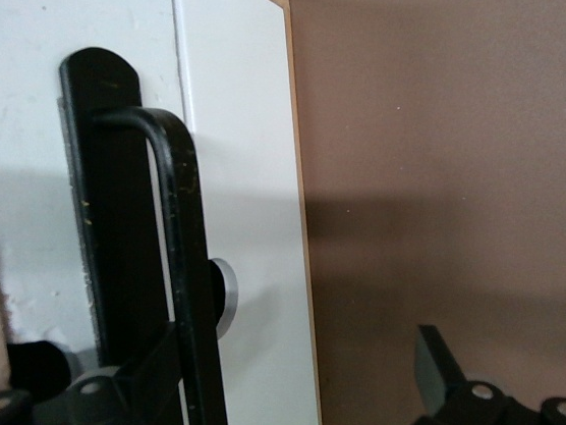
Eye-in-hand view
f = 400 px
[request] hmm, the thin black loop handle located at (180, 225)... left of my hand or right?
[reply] left
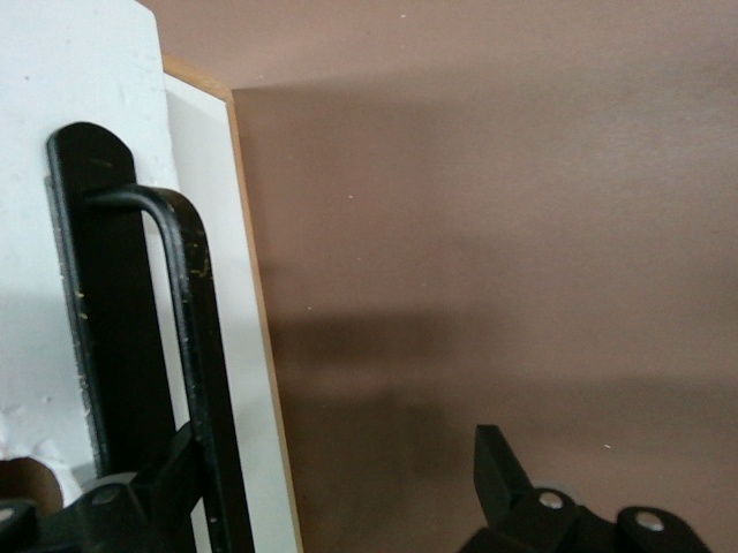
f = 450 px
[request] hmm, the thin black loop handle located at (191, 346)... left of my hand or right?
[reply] left
